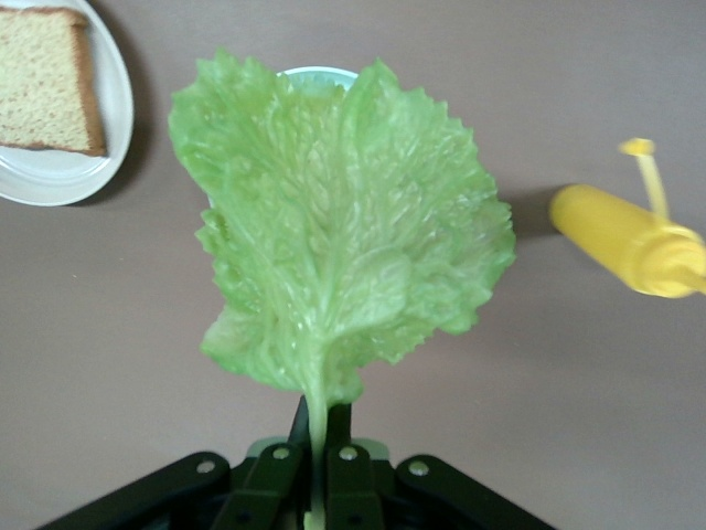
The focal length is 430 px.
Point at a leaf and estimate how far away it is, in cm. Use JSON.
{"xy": [341, 220], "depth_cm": 13.5}
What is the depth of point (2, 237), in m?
0.438
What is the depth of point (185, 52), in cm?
36.5
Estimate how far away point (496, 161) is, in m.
0.383
